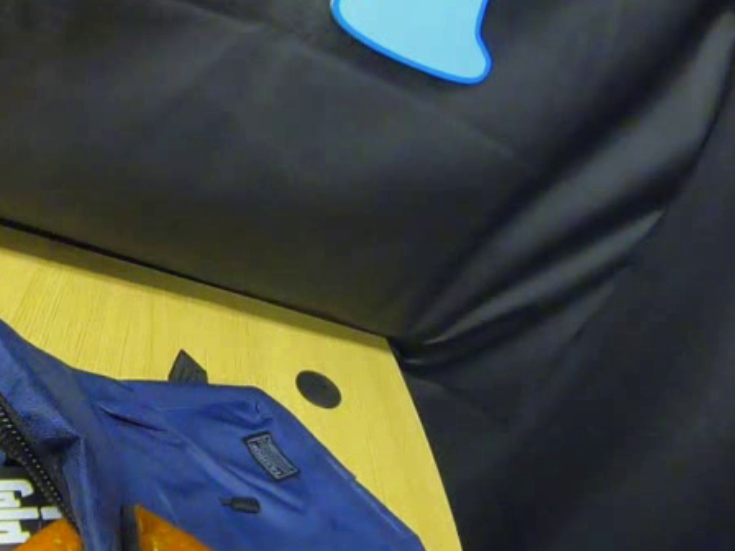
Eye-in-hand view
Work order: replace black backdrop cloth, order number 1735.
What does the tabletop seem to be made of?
It seems to be made of light-coloured wood or a wood-look laminate.
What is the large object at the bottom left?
It looks like a dark blue fabric bag or jacket with a zipper.
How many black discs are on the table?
Just one.
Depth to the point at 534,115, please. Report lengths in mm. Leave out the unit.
517
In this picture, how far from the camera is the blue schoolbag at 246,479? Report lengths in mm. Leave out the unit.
360
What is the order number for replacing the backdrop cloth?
The order number is 1735.
